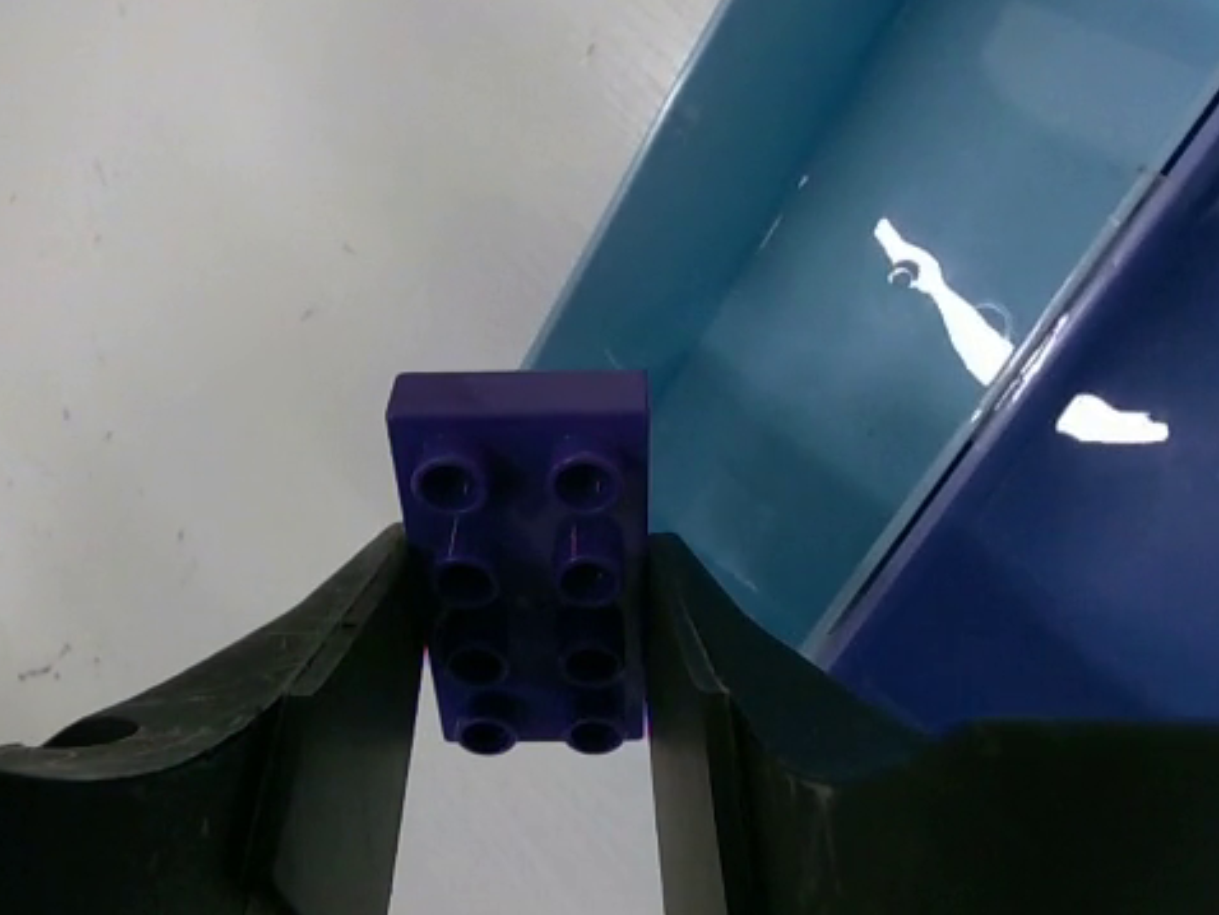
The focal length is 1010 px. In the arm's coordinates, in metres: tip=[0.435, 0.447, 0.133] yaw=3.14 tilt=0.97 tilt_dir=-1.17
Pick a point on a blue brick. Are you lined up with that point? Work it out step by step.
Blue brick: pixel (518, 467)
Spot straight below the gripper: (534, 551)
Gap right in the image ~ 0.014 m
Gap up in the image ~ 0.014 m
Image right, in the arm's axes = (cos(yaw), sin(yaw)) = (cos(3.14), sin(3.14)) = (-1.000, 0.002)
Image up, in the arm's axes = (-sin(yaw), cos(yaw)) = (-0.002, -1.000)
Move = gap right * image right + gap up * image up = 0.014 * (-1.000, 0.002) + 0.014 * (-0.002, -1.000) = (-0.014, -0.014) m
Target = tip + move = (0.435, 0.447) + (-0.014, -0.014) = (0.421, 0.433) m
Distance to move = sqrt((-0.014)**2 + (-0.014)**2) = 0.01980 m
Lined up (within 0.02 m)? 0.01980 < 0.02, so yes
